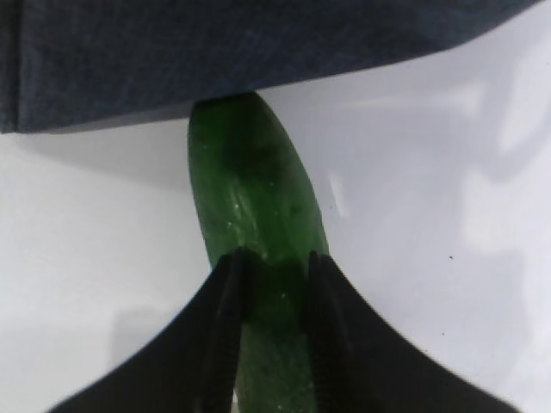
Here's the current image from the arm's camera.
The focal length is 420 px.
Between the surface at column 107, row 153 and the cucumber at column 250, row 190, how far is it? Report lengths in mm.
A straight line from the cucumber at column 250, row 190 to the surface at column 107, row 153 would be 54mm long.
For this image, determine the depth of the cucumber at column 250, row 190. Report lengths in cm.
The cucumber at column 250, row 190 has a depth from the camera of 11.2cm.
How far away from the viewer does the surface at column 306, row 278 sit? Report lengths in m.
The estimated depth of the surface at column 306, row 278 from the camera is 0.117m.
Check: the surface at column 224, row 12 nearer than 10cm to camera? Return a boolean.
true
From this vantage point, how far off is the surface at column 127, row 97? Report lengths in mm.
The surface at column 127, row 97 has a depth from the camera of 89mm.
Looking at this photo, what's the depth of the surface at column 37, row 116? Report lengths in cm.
In camera coordinates, the surface at column 37, row 116 has a depth of 9.3cm.
